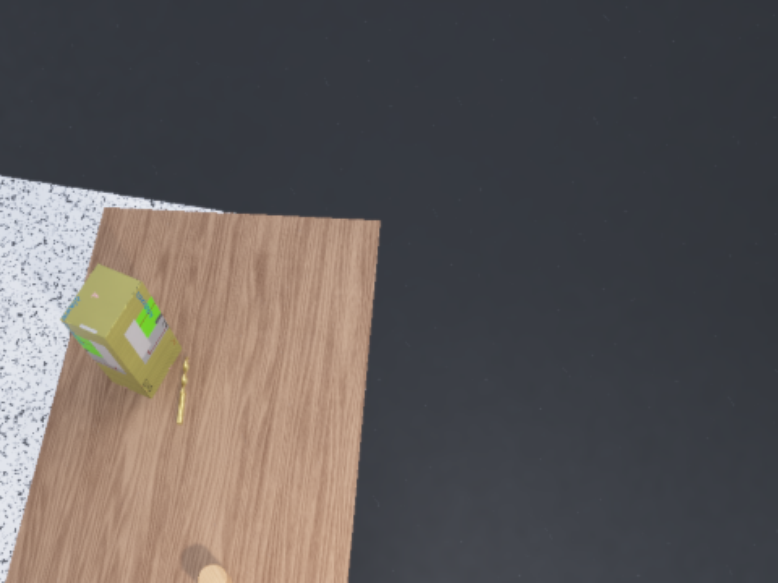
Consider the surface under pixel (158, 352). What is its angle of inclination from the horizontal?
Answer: 90 degrees
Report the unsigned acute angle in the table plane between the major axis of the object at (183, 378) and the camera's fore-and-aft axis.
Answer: 3 degrees
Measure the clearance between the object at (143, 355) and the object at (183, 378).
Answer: 10 mm
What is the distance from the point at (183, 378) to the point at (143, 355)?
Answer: 78 mm
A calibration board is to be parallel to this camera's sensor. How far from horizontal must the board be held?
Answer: 27 degrees
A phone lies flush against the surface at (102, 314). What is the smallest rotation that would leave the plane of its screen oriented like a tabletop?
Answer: 0 degrees
